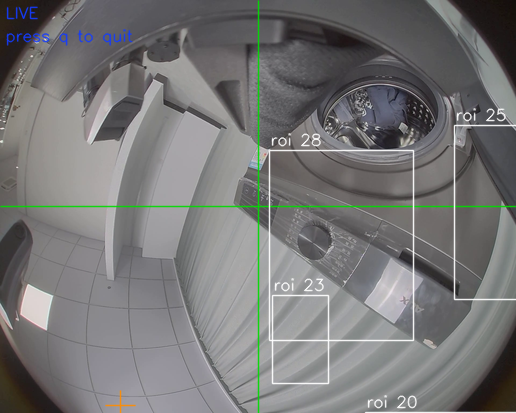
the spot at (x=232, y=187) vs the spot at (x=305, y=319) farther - the spot at (x=232, y=187)
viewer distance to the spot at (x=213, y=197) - 1.8 m
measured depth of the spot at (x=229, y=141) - 1.9 m
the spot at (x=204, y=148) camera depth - 2.3 m
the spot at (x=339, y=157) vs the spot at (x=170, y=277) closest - the spot at (x=339, y=157)
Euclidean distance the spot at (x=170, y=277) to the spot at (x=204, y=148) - 2.5 m
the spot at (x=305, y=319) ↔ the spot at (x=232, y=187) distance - 1.4 m
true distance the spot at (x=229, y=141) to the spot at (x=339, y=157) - 2.0 m
